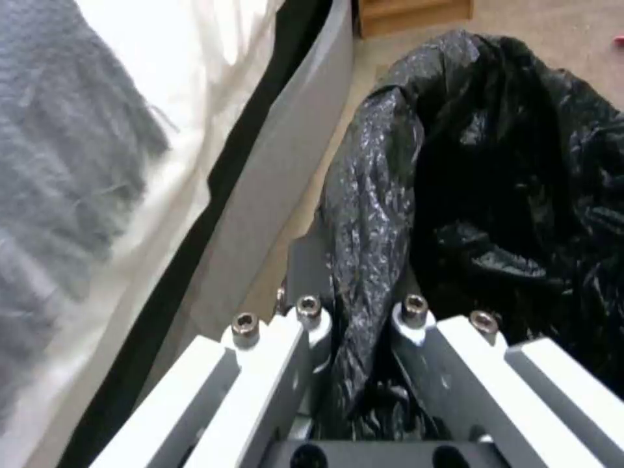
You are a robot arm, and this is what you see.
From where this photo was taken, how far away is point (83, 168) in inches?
About 9.5 in.

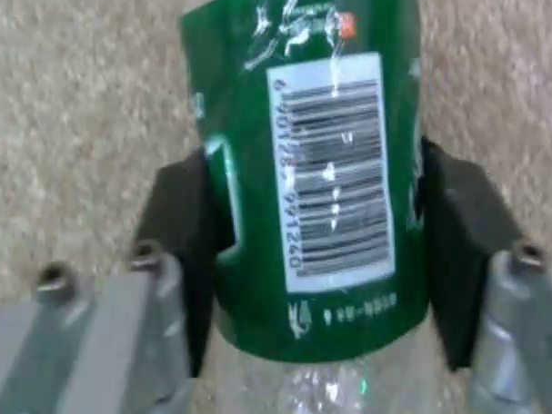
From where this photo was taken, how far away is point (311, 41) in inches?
About 3.5 in.

